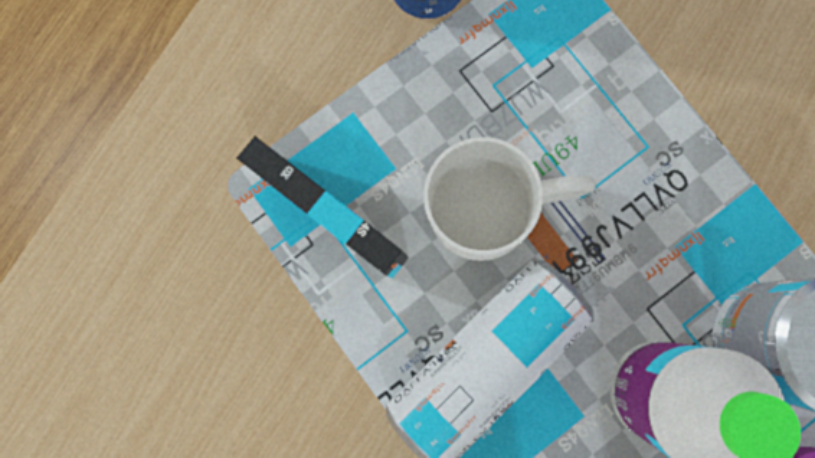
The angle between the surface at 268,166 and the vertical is 90 degrees.
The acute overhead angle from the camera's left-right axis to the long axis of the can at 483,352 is 44 degrees.
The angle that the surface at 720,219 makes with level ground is 0 degrees.
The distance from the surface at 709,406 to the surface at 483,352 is 14 cm.
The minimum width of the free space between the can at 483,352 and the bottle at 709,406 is 3 cm.
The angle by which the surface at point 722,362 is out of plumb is 28 degrees.
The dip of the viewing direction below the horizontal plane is 83 degrees.
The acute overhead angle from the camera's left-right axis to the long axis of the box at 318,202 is 38 degrees.
